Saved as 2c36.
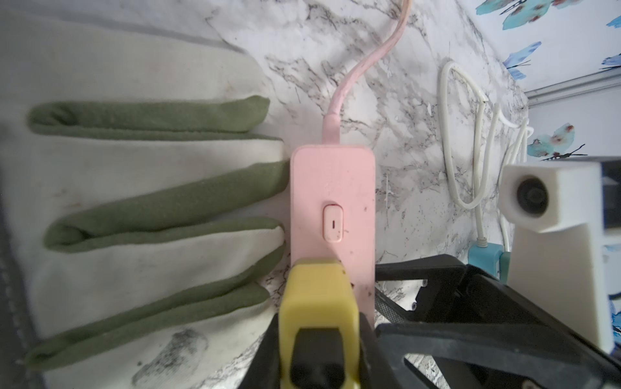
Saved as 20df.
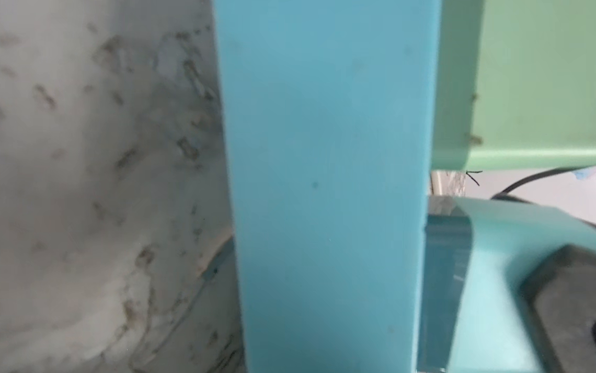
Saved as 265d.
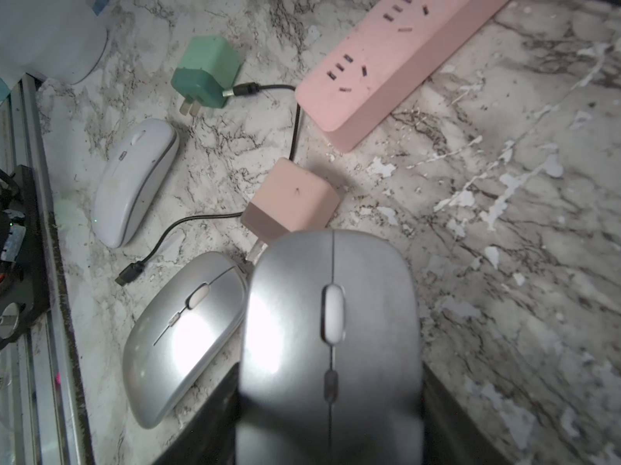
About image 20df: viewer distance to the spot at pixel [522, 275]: 7.6 centimetres
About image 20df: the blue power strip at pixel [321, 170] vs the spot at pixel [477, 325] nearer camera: the blue power strip at pixel [321, 170]
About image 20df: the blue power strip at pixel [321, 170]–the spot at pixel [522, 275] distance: 5.8 centimetres
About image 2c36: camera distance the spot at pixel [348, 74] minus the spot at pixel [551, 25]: -21.0 centimetres
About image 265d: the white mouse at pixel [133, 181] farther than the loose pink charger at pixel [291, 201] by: 7.0 centimetres
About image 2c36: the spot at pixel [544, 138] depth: 57.7 centimetres
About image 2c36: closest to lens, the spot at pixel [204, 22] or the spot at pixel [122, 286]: the spot at pixel [122, 286]
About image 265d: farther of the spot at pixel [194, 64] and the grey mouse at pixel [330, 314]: the spot at pixel [194, 64]
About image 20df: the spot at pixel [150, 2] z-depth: 7.1 centimetres
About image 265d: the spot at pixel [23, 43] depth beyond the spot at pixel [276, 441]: 22.9 centimetres
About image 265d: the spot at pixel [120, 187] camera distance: 21.6 centimetres
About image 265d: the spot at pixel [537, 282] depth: 11.1 centimetres
